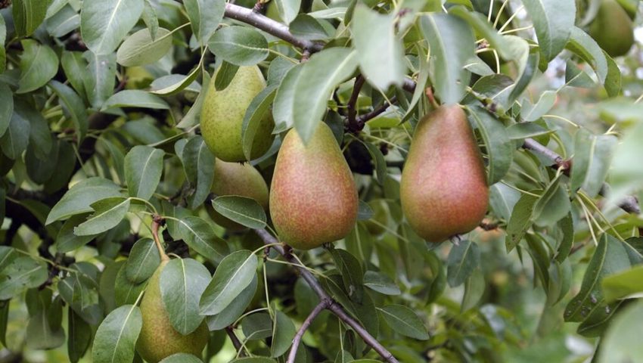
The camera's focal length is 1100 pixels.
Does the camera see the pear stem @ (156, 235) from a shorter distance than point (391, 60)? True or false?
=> false
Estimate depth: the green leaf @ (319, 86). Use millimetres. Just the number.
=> 673
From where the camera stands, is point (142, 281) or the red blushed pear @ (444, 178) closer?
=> red blushed pear @ (444, 178)
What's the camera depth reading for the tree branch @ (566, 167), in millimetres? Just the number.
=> 801
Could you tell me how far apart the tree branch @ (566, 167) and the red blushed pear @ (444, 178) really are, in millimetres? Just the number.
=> 113
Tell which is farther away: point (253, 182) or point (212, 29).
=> point (253, 182)
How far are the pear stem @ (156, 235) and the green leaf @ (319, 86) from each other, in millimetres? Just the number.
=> 256
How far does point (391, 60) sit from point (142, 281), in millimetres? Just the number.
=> 330
